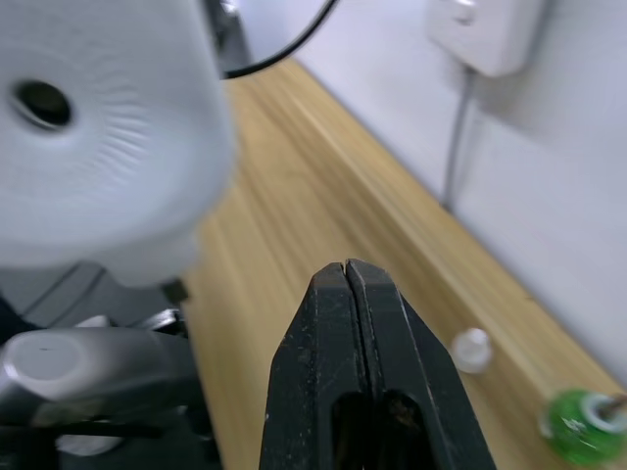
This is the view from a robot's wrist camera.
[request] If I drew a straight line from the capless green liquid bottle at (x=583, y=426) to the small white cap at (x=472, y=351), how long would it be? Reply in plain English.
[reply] Around 8.7 cm, point to point.
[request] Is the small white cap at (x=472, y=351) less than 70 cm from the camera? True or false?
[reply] true
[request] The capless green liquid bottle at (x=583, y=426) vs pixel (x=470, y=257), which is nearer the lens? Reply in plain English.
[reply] It looks like the capless green liquid bottle at (x=583, y=426) is nearer.
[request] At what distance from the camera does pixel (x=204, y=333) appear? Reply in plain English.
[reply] 36.7 cm or so.
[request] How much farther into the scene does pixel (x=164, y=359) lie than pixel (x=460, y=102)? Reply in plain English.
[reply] I'd say 8.5 cm.
